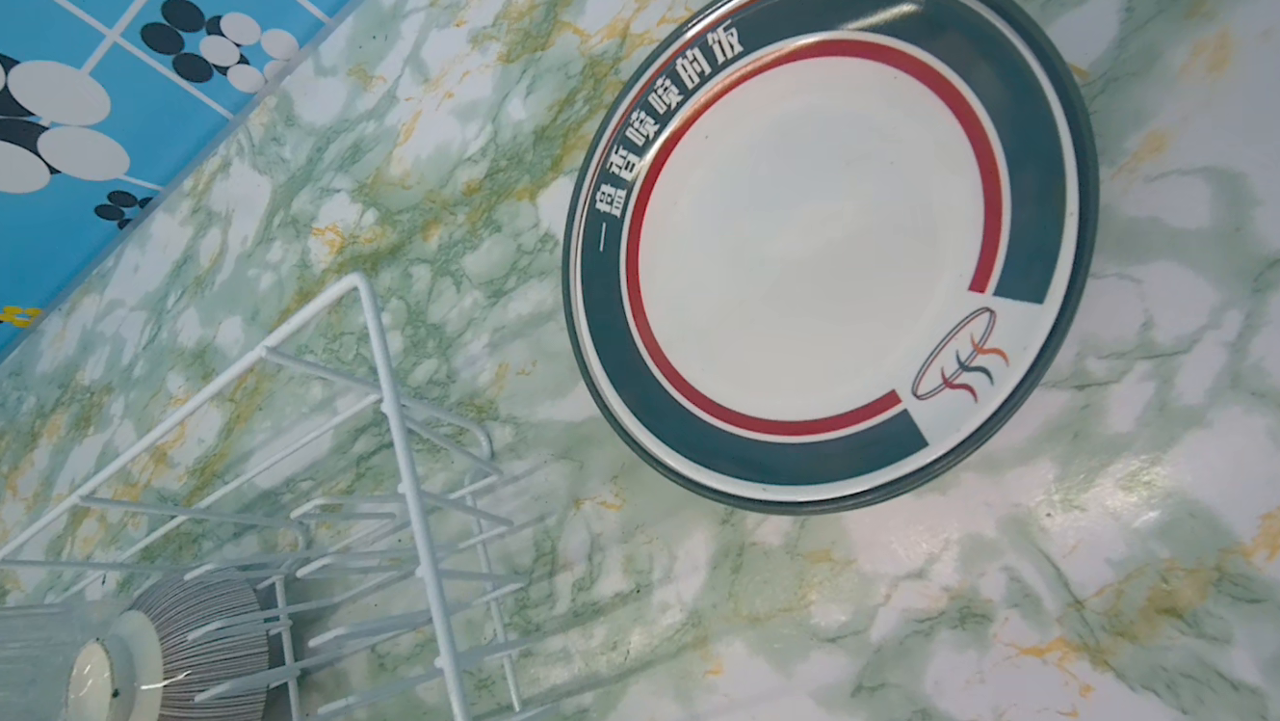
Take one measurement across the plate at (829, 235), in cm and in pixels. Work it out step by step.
Physical size ≈ 19.5 cm
Edges: (604, 118), (1058, 346)
Size in pixels = √((1058 − 604)² + (346 − 118)²) = 508 px
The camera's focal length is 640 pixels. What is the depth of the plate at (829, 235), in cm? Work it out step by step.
Distance = focal length × physical size / size in pixels = 640 × 19.5 / 508 = 24.6 cm
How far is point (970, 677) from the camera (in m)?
0.225
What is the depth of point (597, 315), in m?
0.271
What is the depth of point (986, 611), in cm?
22.5
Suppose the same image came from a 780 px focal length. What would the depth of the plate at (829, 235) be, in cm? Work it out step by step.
Distance = focal length × physical size / size in pixels = 780 × 19.5 / 508 = 29.9 cm
